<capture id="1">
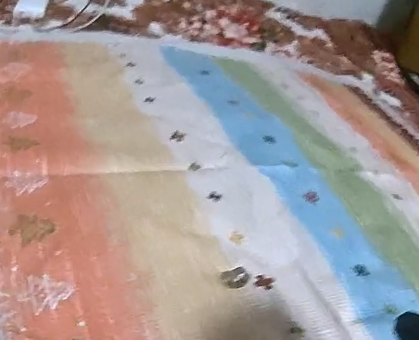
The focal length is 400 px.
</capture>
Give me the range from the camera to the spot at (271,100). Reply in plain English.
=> The depth is 726 mm.
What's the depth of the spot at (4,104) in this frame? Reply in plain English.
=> About 473 mm from the camera.
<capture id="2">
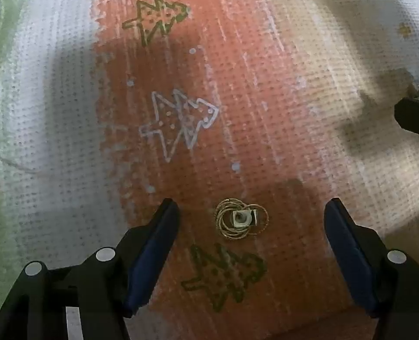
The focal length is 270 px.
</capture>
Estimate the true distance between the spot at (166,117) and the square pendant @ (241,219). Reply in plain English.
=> approx 63 mm
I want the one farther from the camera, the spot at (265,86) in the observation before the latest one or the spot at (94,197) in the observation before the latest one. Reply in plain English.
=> The spot at (265,86) in the observation before the latest one sits farther back.
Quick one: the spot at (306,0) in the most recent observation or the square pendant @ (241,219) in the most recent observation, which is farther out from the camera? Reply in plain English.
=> The spot at (306,0) in the most recent observation is the more distant one.
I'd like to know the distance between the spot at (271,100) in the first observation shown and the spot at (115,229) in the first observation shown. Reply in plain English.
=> Close to 461 mm.
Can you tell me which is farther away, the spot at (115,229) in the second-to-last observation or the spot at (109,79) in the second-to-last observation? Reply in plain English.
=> I think the spot at (109,79) in the second-to-last observation.
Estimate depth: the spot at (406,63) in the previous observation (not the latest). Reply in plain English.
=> 1206 mm, roughly.
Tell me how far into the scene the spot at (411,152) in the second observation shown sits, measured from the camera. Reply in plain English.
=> It's 136 mm away.
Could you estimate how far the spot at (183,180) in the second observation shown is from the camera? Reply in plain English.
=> Its depth is about 130 mm.
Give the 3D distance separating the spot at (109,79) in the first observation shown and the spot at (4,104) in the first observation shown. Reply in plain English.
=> ~178 mm
